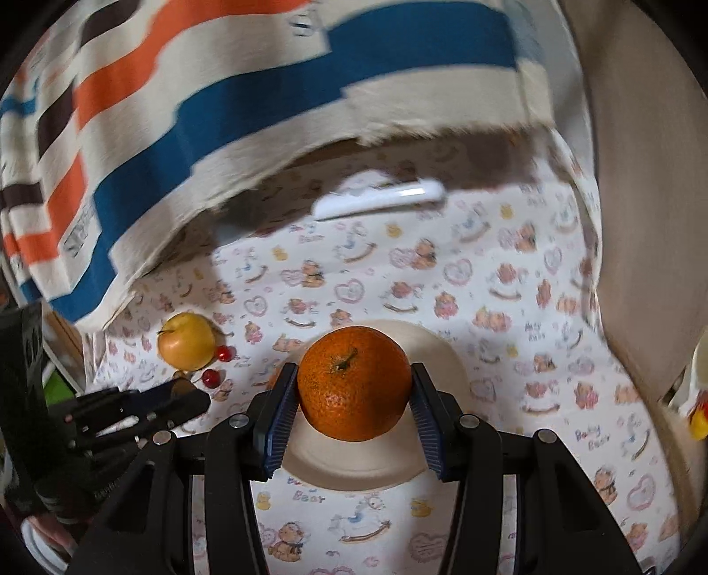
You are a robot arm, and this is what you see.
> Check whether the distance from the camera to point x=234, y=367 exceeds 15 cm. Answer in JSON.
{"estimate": true}
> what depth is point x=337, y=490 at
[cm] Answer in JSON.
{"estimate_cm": 16.0}
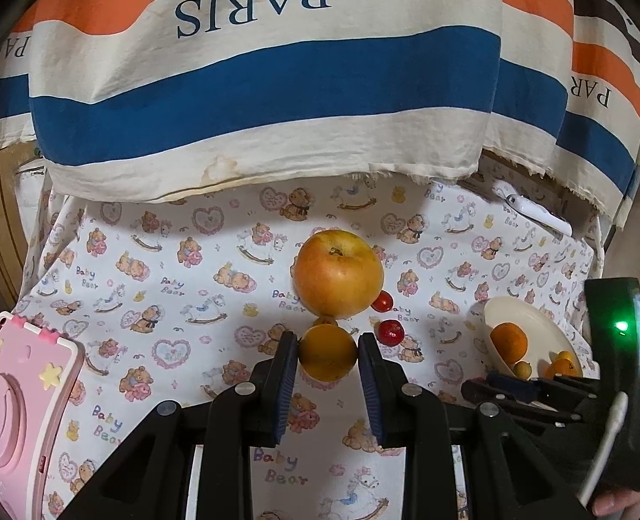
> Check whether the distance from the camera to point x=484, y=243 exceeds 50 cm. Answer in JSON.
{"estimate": false}
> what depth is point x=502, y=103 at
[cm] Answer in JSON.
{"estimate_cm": 18.2}
